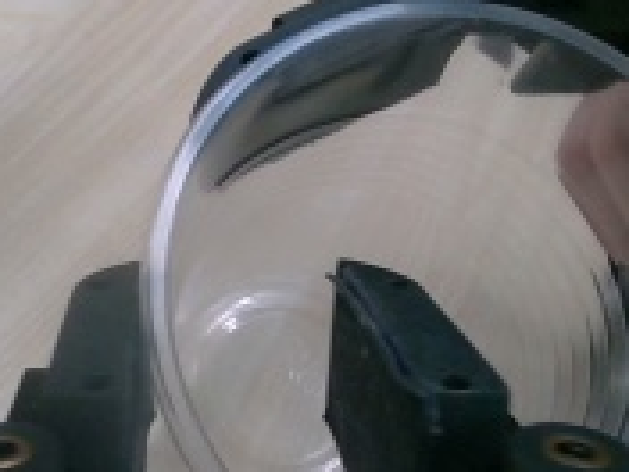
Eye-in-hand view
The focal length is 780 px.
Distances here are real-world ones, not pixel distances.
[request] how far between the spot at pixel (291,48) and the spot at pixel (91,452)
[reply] 2.0 in
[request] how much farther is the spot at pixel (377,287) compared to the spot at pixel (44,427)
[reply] 1.1 in
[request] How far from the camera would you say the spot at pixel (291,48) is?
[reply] 3.7 in
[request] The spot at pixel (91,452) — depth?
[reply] 2.7 in
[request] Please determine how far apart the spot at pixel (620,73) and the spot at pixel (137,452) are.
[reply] 3.0 in
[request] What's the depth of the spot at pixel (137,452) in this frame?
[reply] 2.9 in
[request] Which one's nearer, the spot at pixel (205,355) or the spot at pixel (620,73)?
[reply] The spot at pixel (620,73)
